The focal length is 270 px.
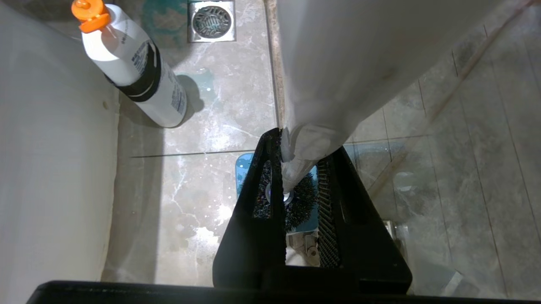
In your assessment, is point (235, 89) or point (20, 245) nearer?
point (20, 245)

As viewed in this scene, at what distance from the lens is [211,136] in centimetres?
51.9

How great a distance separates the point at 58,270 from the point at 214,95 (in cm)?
36.7

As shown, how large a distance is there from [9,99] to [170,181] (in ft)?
0.826

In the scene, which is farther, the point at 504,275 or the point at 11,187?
the point at 504,275

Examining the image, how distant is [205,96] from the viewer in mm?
537

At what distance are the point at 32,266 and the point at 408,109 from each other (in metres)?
0.621

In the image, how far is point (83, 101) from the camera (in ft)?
1.394

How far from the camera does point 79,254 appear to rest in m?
0.401

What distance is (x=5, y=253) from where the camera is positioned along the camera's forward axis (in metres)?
0.286

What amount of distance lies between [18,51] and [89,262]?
31.2cm

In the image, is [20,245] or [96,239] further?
[96,239]

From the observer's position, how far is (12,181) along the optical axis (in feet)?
0.968

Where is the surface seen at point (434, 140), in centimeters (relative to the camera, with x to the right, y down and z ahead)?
(30.2, -2.3, 50.9)

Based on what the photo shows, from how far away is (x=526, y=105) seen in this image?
0.530m

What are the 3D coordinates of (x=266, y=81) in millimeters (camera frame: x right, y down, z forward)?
(-12, -142, 547)

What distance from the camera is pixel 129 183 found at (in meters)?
0.494

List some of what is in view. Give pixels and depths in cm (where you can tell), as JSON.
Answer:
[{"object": "handle", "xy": [310, 139]}, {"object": "cleaner", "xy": [141, 80], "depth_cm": 36.3}, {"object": "floor drain", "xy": [211, 20], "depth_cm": 57.6}]
